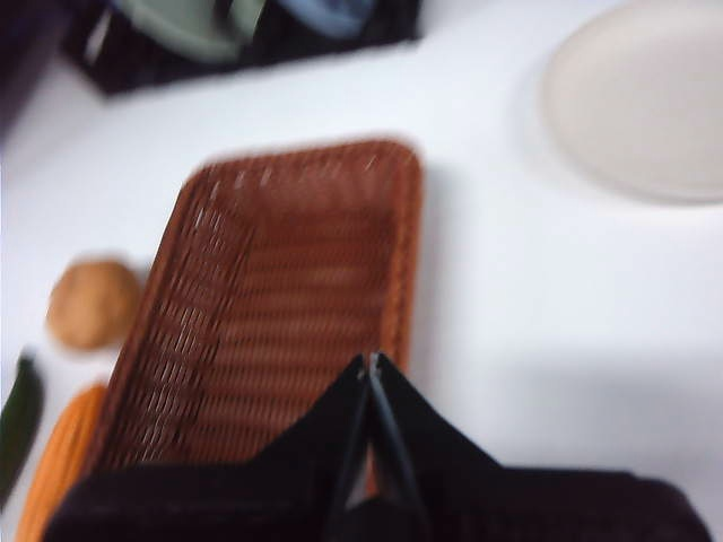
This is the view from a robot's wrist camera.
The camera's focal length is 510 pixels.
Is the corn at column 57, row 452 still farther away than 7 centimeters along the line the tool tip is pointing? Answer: yes
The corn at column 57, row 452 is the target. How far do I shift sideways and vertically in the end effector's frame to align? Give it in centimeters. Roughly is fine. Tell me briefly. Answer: It's 19 centimeters to the left and 15 centimeters down.
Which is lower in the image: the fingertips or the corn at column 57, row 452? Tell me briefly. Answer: The corn at column 57, row 452 is lower in the image.
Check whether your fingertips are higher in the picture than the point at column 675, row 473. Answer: Yes.
